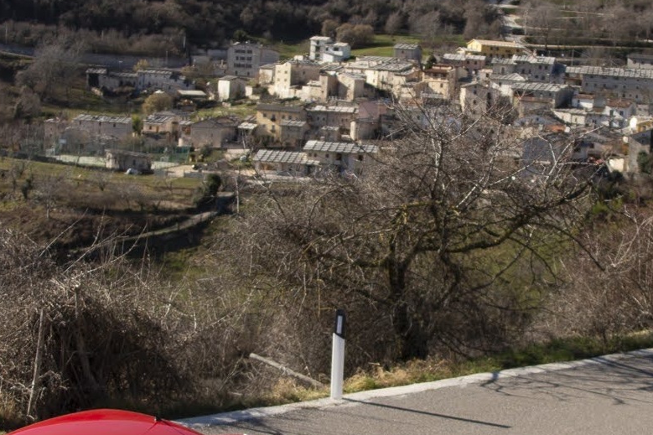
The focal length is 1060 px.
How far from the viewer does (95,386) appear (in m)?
8.59

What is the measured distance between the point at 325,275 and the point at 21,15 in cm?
6824

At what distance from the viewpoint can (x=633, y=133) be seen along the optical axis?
54.6 meters

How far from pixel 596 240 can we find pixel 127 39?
6548cm

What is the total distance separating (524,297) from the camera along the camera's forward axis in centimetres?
1589

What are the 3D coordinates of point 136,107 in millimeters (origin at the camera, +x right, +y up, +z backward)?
(-11730, 6717, -65804)

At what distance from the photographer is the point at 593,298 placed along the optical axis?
1659cm

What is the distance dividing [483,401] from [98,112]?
183 ft

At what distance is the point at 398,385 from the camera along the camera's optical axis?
10165 mm

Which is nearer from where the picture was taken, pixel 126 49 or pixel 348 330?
pixel 348 330

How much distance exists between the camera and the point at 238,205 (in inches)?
588

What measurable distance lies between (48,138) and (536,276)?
41.0 meters

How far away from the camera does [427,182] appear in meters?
12.8

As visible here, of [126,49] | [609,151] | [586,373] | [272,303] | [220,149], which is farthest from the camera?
[126,49]

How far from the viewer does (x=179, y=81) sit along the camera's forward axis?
234 feet

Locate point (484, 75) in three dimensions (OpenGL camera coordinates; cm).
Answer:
(1006, 905, -6933)

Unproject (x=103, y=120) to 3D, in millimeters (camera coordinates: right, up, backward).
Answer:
(-12031, 5209, -57510)

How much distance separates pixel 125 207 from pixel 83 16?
4118cm

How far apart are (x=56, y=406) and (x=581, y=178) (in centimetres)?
803

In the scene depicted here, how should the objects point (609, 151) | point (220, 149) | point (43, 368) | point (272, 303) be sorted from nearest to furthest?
point (43, 368)
point (272, 303)
point (609, 151)
point (220, 149)

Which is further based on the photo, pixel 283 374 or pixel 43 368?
pixel 283 374

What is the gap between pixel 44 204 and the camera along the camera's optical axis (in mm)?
35969

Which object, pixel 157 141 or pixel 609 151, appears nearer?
pixel 609 151
